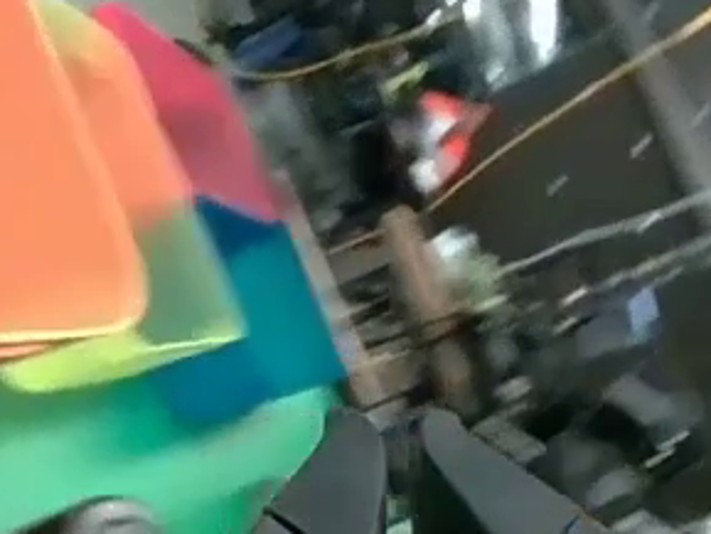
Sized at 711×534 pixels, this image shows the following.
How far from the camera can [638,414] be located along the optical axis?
23.34 inches

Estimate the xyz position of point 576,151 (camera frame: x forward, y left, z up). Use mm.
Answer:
(3477, -940, 489)

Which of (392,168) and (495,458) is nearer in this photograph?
(495,458)

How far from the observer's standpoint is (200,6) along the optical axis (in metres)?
4.476

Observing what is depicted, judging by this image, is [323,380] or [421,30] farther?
[421,30]

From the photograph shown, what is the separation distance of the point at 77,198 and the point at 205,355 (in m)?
0.156

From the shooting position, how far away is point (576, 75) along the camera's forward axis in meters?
3.529

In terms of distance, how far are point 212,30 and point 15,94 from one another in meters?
4.352

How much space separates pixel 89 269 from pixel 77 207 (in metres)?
0.025

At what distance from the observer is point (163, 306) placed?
432 millimetres

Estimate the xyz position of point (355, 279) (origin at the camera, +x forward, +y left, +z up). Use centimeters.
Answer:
(237.5, 0.2, -3.9)

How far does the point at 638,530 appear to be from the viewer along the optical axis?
1.864ft

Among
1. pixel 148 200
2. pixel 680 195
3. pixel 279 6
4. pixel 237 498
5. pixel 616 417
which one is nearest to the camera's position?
pixel 148 200

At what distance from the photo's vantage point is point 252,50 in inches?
174.26

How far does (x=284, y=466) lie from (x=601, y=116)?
10.330 feet

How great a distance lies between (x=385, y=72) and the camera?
4008mm

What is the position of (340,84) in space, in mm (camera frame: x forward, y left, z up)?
(4165, 81, 932)

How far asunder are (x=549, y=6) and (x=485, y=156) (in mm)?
726

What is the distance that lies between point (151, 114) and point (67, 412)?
171mm

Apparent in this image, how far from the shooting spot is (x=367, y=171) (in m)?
4.011

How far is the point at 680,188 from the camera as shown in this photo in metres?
3.256

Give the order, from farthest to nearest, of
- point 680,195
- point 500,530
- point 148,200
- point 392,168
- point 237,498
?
point 392,168, point 680,195, point 237,498, point 148,200, point 500,530

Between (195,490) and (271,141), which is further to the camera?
(271,141)
